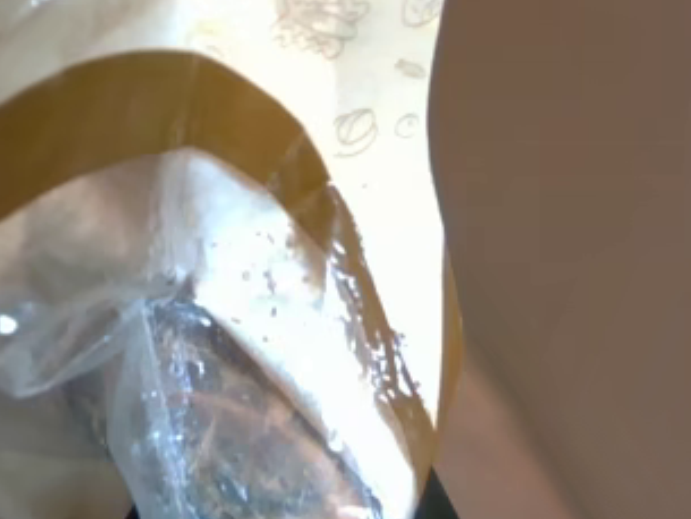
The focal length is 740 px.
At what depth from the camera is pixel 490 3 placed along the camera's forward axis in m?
0.614

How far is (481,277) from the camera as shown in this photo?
2.404 ft

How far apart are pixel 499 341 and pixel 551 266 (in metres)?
0.109

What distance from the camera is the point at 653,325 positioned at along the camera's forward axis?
632 millimetres

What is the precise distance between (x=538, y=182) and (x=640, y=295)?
122mm

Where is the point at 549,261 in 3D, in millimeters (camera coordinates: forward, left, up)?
(675, -176, -2)

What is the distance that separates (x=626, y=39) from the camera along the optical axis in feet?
1.826

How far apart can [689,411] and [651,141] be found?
0.743ft

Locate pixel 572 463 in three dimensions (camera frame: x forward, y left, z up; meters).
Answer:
(0.746, -0.215, -0.196)

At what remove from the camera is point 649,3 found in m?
0.536

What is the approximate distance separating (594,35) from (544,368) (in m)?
0.311

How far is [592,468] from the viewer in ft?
2.400

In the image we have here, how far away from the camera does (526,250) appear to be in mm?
686

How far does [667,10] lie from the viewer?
0.530 metres

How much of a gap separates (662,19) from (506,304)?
292 millimetres

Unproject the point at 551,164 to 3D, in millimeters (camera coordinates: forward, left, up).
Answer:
(636, -169, 80)

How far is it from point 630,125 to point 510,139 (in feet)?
0.338

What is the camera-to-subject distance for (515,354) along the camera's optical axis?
2.433 ft
